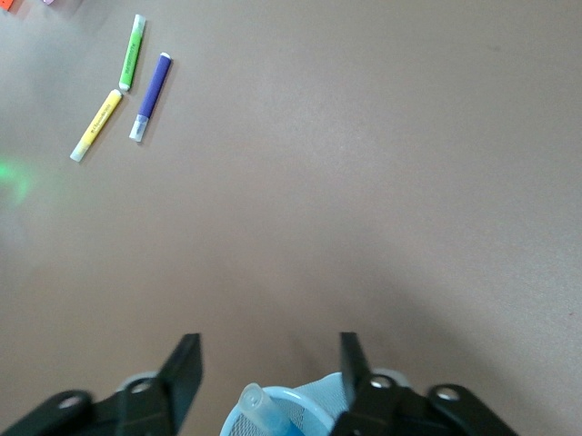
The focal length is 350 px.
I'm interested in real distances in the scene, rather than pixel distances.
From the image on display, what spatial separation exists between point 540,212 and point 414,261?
8.9 cm

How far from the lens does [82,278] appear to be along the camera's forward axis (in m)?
0.49

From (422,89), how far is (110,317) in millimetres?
432

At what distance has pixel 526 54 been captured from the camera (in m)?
0.26

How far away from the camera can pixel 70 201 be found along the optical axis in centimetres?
55.4

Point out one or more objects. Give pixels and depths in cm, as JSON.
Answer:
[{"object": "purple marker", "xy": [152, 94], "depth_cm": 49.5}, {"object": "blue cup", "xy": [314, 414], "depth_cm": 18.4}, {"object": "blue marker", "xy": [264, 409], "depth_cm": 18.7}]

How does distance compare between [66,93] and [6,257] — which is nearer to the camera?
[6,257]

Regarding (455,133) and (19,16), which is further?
(19,16)

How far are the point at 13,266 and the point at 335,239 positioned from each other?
0.59 m

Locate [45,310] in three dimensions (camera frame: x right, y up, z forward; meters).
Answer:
(-0.366, -0.134, 0.514)

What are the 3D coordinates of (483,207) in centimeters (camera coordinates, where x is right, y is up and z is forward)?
(13.8, 0.9, 25.3)

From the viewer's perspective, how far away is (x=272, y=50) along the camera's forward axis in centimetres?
40.6

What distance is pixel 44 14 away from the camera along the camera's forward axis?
83.1 centimetres

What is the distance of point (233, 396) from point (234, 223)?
0.17 m

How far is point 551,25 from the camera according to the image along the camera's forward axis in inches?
10.24

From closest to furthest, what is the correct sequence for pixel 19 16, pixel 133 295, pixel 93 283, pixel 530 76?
pixel 530 76 → pixel 133 295 → pixel 93 283 → pixel 19 16

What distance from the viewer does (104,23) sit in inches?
25.72

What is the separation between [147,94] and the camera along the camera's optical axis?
0.50m
